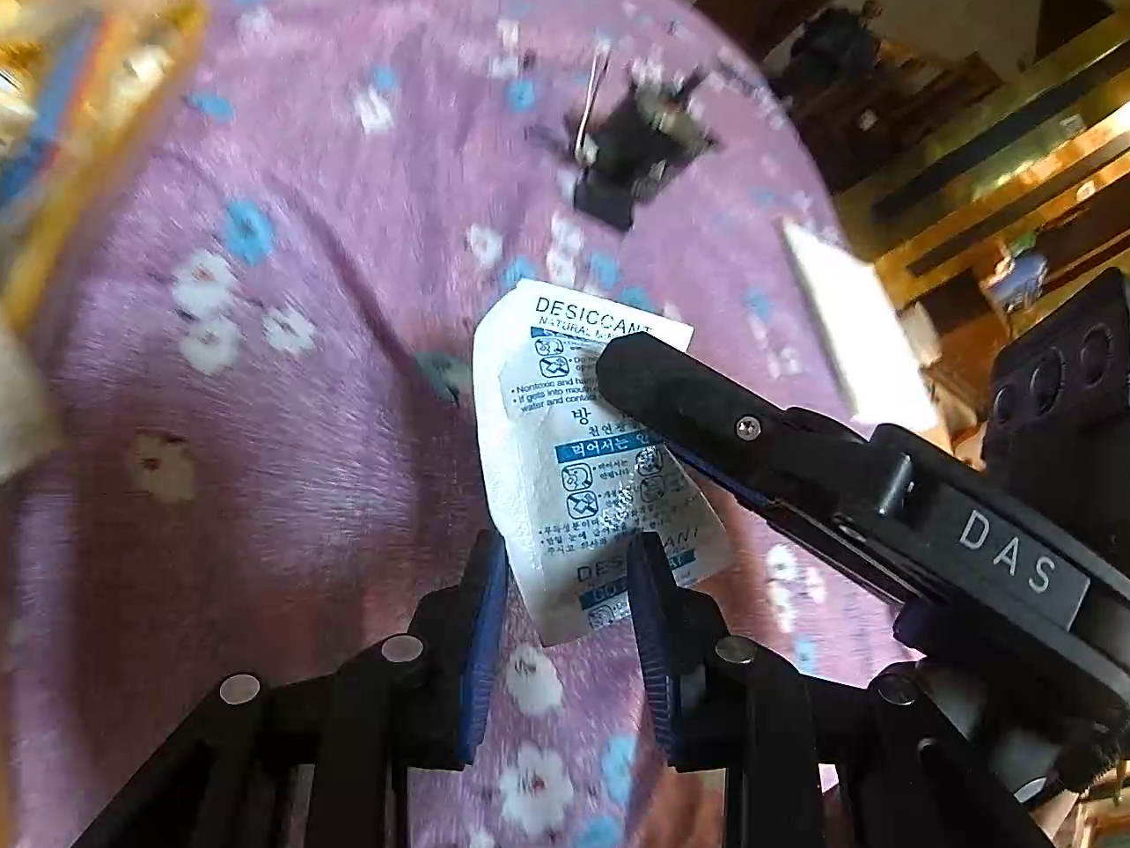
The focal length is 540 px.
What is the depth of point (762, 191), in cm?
43.9
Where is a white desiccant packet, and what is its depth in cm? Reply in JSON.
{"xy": [578, 477], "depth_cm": 13.4}
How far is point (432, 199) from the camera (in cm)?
21.3
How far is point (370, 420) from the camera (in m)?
0.165
